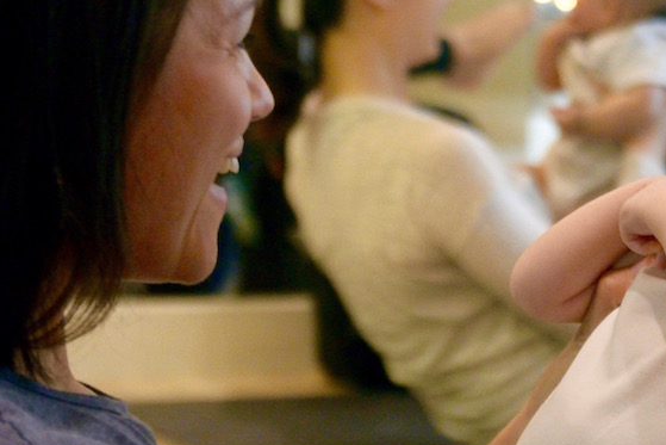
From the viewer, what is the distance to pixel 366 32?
2728 millimetres

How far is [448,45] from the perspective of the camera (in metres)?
3.55

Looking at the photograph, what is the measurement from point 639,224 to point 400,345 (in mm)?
1699

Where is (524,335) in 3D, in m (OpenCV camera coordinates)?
(0.34, 0.20, 2.51)

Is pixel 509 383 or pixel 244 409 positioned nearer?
pixel 509 383

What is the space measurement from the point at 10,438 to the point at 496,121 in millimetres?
3172

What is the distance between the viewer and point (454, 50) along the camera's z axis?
357cm

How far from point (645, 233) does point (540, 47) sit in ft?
6.48

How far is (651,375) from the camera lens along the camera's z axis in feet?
3.28

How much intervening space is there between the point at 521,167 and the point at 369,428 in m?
0.74

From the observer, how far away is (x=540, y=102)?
12.1ft

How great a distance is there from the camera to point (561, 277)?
1.09 meters

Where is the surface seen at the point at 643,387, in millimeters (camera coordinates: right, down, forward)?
(224, 119, 1000)

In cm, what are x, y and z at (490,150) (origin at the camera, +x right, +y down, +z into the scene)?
(29, -13, 256)

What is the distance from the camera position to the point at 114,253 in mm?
765

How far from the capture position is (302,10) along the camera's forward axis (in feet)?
9.26

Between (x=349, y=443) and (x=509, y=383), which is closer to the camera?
(x=509, y=383)

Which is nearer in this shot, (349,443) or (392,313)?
(392,313)

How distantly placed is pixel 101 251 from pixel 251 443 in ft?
8.05

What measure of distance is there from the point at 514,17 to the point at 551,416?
2705 mm

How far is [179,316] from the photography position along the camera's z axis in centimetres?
349
